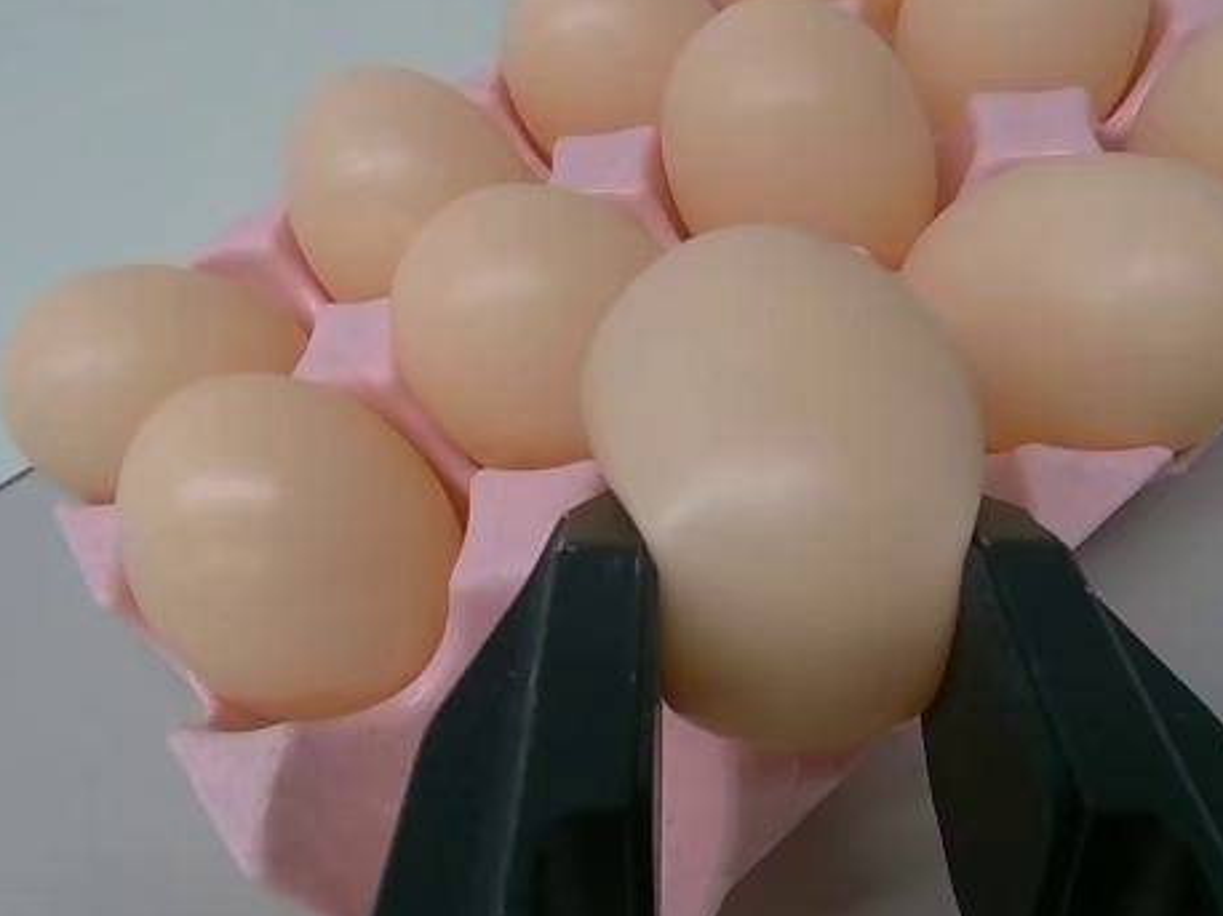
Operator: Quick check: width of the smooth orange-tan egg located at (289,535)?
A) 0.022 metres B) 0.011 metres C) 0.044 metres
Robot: C
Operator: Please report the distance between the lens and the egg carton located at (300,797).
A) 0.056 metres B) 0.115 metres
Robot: B
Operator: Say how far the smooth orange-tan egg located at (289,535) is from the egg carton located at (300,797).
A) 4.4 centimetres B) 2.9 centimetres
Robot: B
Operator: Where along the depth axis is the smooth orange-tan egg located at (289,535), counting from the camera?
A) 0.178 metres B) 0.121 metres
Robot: B
